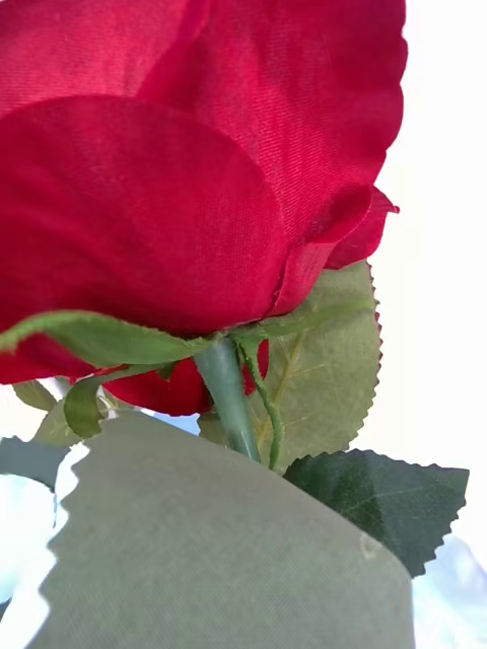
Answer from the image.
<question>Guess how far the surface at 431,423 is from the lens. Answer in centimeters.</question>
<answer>22.0 centimeters.</answer>
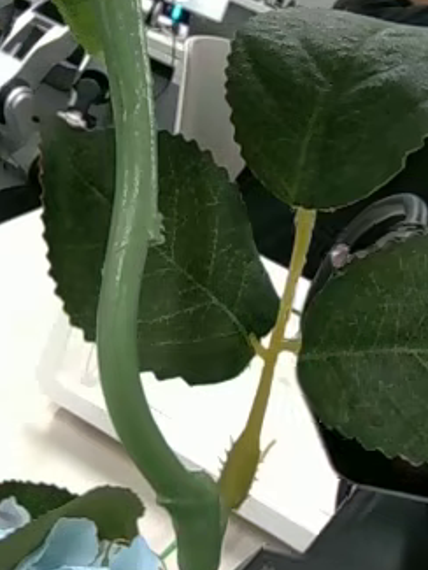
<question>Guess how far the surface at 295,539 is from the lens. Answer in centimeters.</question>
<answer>52.6 centimeters.</answer>
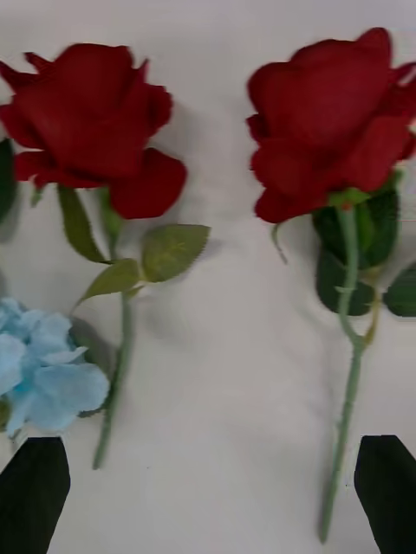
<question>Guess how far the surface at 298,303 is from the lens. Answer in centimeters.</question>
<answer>21.1 centimeters.</answer>
